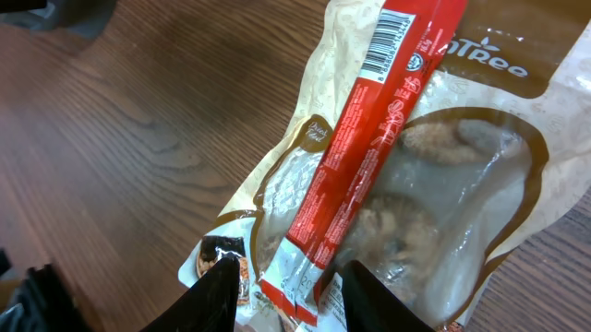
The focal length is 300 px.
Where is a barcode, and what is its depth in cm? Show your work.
Location: (394, 22)
Opposite edges: (371, 40), (398, 50)
Apparent span = sqrt((398 - 371)^2 + (50 - 40)^2) = 29 px
Real span: about 1.3 cm
Distance from the camera = focal length * real span / apparent span = 300 * 1.3 / 29 = 13.4 cm
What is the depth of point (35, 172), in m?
0.354
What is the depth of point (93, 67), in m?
0.306
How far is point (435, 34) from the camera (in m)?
0.123
